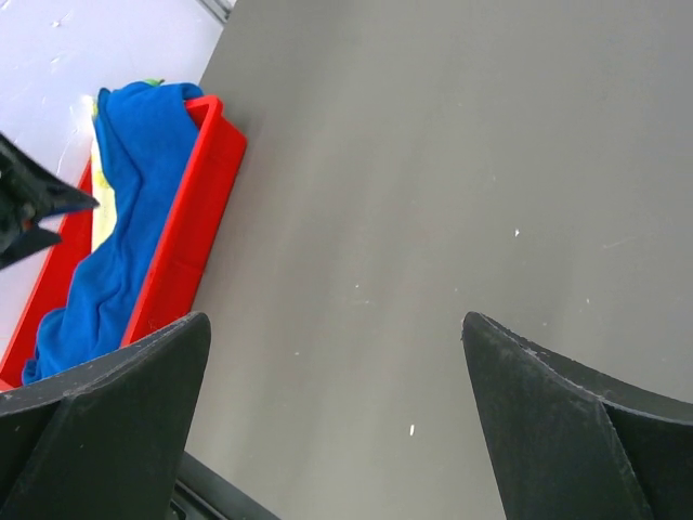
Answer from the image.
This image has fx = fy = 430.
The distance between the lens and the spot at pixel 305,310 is 17.6 in.
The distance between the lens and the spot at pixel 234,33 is 28.9 in.
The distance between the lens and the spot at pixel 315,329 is 17.0 in.
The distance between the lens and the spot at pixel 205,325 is 5.6 in.
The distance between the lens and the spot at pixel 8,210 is 14.7 in.
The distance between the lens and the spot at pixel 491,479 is 12.1 in.
